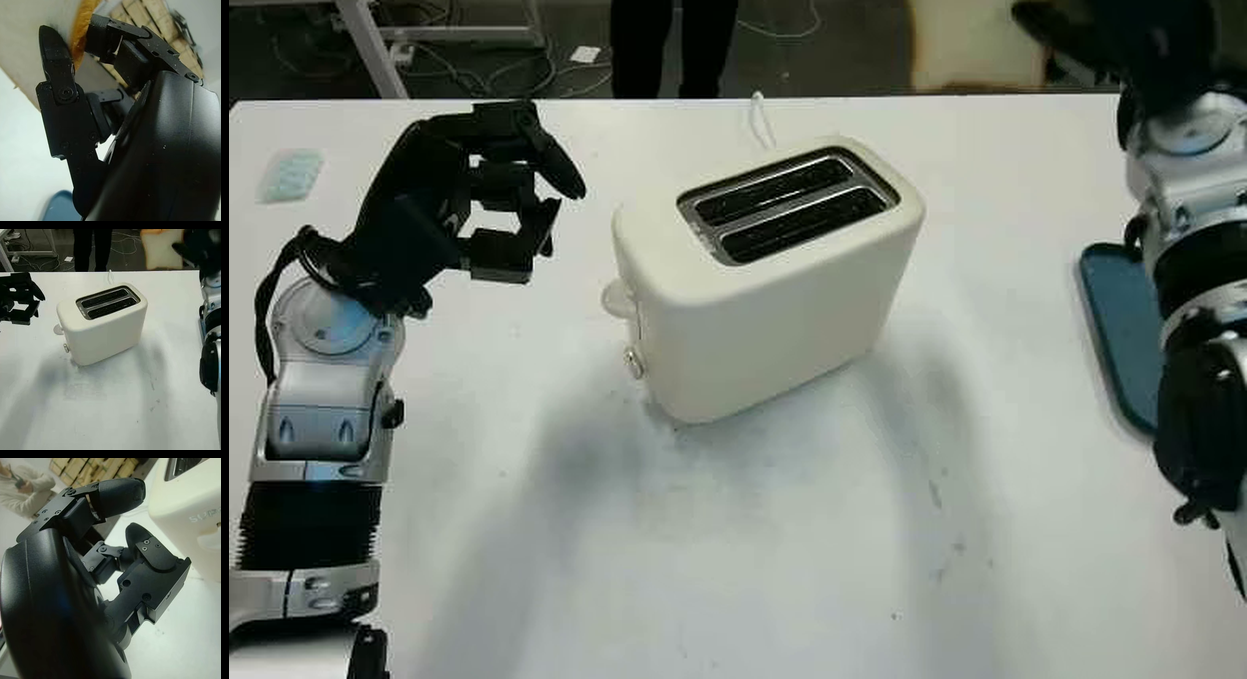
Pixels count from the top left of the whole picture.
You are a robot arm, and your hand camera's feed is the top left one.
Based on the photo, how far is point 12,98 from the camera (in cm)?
34.8

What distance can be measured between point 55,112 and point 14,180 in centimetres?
26.9

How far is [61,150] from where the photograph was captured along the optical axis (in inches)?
2.71

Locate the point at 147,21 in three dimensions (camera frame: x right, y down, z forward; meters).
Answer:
(0.567, -1.347, 2.467)

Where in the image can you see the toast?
(16, 30)

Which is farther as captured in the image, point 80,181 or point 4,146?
point 4,146

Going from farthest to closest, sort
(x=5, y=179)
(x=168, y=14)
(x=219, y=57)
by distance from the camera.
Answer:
1. (x=219, y=57)
2. (x=168, y=14)
3. (x=5, y=179)

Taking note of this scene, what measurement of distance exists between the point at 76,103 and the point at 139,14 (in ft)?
9.08

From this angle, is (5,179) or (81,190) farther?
(5,179)

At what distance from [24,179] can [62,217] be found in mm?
102

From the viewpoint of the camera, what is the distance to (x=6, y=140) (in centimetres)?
29.4

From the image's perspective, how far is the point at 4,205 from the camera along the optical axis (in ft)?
0.81

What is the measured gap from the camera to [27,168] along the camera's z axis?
0.30 m

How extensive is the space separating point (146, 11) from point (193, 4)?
2.586 feet

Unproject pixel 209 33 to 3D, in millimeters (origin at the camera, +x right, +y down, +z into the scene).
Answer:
(1679, -1310, 2768)

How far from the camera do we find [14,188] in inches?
10.59

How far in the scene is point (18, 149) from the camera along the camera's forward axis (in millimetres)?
304

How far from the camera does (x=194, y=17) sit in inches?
103.05
